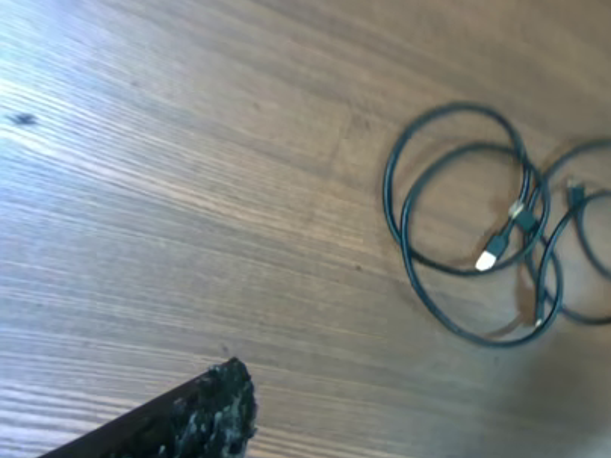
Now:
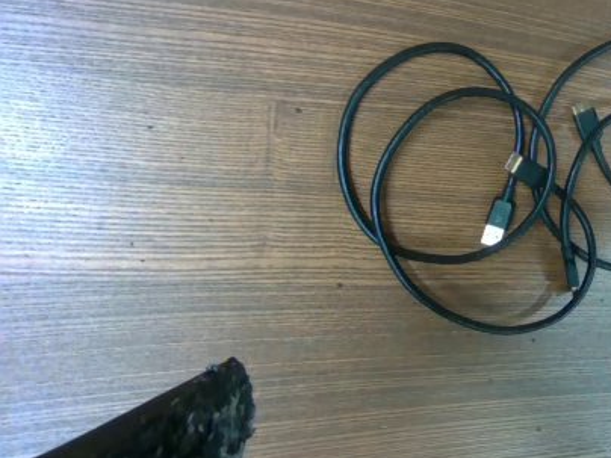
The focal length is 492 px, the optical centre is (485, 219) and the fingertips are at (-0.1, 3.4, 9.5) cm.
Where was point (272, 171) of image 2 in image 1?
[335, 164]
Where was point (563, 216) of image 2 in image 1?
[543, 263]
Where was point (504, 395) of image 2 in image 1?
[462, 399]
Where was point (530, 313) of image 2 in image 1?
[499, 335]
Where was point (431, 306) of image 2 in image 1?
[429, 305]
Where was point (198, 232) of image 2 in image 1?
[265, 193]
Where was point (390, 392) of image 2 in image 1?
[373, 369]
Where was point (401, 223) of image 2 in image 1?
[420, 233]
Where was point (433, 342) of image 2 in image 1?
[418, 337]
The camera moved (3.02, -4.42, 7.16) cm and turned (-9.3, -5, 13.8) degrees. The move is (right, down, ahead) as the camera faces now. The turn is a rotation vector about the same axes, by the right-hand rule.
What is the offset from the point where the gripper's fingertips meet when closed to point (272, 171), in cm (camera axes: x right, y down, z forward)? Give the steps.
In image 1: (335, 164)
Lens distortion: small
Corrected for the turn = (335, 164) rotated by (9.3, 5, -13.8) degrees = (359, 117)
Disparity in x = 359 - 272 = 87 px
Pixels from centre = 359 - 485 = -126 px
Depth = (focal length * move right - pixels from centre * move ahead) / disparity = (492 * 3.02 - (-126) * 7.16) / 87 = (1485.84 - (-902.16)) / 87 = 2388 / 87 = 27.4 cm
Right of the camera = (x - centre x) * depth / focal length = (272 - 485) * 27.4 / 492 = -11.9 cm
Down from the camera = (y - centre y) * depth / focal length = (171 - 219) * 27.4 / 492 = -2.7 cm
Offset = (right, down, depth) - fingertips = (-11.9, -2.7, 27.4) - (-0.1, 3.4, 9.5) = (-11.8, -6.1, 17.9) cm
Between the fingers? no
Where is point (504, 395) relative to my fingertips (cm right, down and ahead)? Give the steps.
In image 1: (462, 399)
Lens distortion: small
Corrected for the turn = (462, 399) rotated by (9.3, 5, -13.8) degrees = (537, 309)
Disparity in y = 309 - 395 = -86 px
Pixels from centre = 309 - 219 = 90 px
Depth = (focal length * move down - pixels from centre * move ahead) / disparity = (492 * (-4.42) - 90 * 7.16) / (-86) = (-2174.64 - 644.4) / (-86) = -2819.04 / (-86) = 32.8 cm
Right of the camera = (x - centre x) * depth / focal length = (504 - 485) * 32.8 / 492 = 1.3 cm
Down from the camera = (y - centre y) * depth / focal length = (395 - 219) * 32.8 / 492 = 11.7 cm
Offset = (right, down, depth) - fingertips = (1.3, 11.7, 32.8) - (-0.1, 3.4, 9.5) = (1.4, 8.3, 23.3) cm
Between the fingers? no
